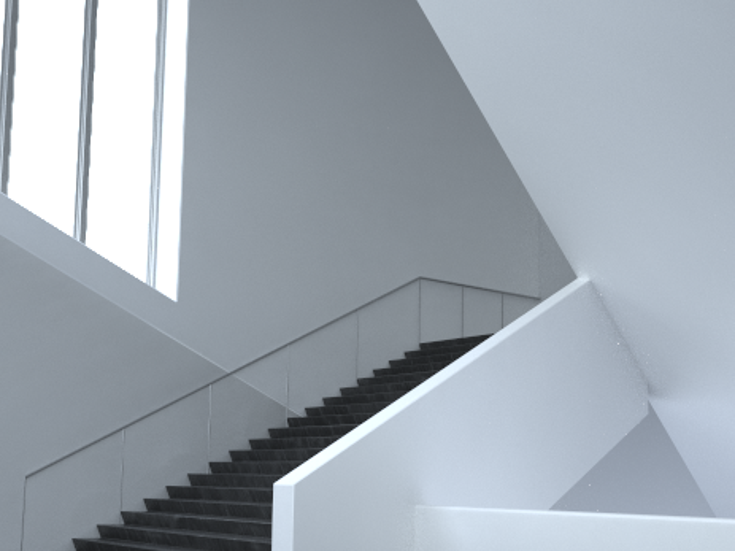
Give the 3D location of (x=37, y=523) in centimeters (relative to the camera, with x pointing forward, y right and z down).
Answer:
(1758, -414, 310)

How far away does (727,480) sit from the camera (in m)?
18.6

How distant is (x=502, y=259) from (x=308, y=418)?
6.28 meters

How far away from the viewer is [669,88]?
1232cm

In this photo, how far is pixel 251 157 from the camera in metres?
20.9

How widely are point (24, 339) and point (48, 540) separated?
8.38 ft

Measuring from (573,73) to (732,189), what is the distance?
1811 mm

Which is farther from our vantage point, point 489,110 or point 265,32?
point 265,32

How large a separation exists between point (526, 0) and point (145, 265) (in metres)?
8.79

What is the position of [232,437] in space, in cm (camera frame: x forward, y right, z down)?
(2010, -193, 231)

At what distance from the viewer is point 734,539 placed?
9.80m

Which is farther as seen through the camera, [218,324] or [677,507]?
[677,507]

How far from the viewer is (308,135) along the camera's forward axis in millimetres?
21795

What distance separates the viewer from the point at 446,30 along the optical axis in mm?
14364

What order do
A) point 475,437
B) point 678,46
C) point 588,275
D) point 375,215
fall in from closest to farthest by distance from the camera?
point 678,46 → point 475,437 → point 588,275 → point 375,215

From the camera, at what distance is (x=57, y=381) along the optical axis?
708 inches

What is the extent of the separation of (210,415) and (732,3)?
36.4 ft

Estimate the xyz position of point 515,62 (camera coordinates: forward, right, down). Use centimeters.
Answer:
(1388, 145, -210)

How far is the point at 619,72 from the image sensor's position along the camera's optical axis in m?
12.7

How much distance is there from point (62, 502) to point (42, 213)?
385cm

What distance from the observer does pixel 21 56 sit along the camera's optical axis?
61.4 ft

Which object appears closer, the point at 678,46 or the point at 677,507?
the point at 678,46

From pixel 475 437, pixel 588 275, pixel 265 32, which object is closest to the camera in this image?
pixel 475 437
